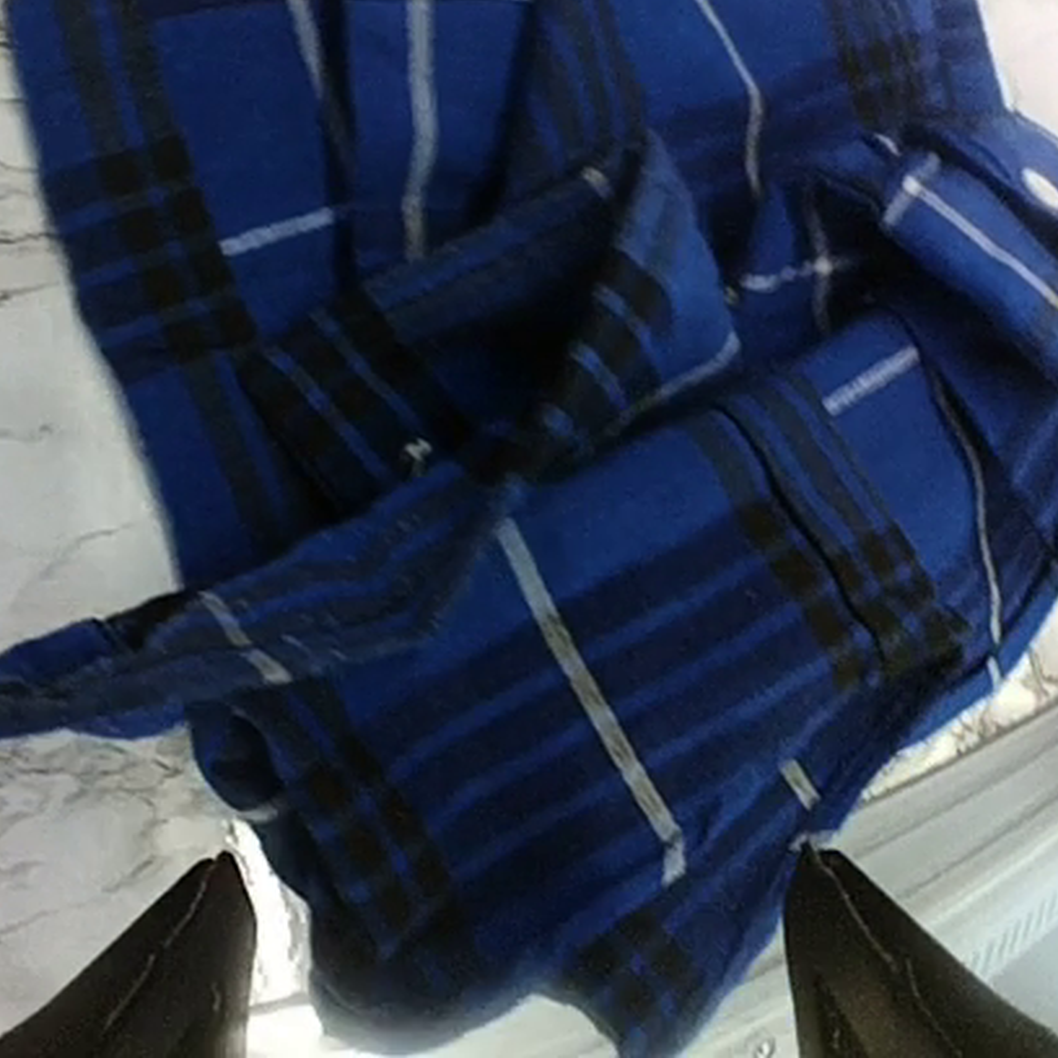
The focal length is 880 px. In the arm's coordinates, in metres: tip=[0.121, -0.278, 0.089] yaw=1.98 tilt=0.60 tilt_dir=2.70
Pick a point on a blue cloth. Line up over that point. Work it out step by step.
Blue cloth: at (646, 385)
Going straight down, the gripper lands at: (418, 802)
Offset right in the image ≈ 0.045 m
Offset up in the image ≈ 0.061 m
Image right, in the arm's axes = (cos(yaw), sin(yaw)) = (cos(1.98), sin(1.98)) = (-0.398, 0.917)
Image up, in the arm's axes = (-sin(yaw), cos(yaw)) = (-0.917, -0.398)
Move = offset right * image right + offset up * image up = 0.045 * (-0.398, 0.917) + 0.061 * (-0.917, -0.398) = (-0.074, 0.017) m
Goal = tip + move = (0.121, -0.278) + (-0.074, 0.017) = (0.047, -0.261) m
Distance to move = sqrt((-0.074)^2 + 0.017^2) = 0.076 m
Lined up before the move (within 0.02 m)? 0.076 >= 0.02, so no
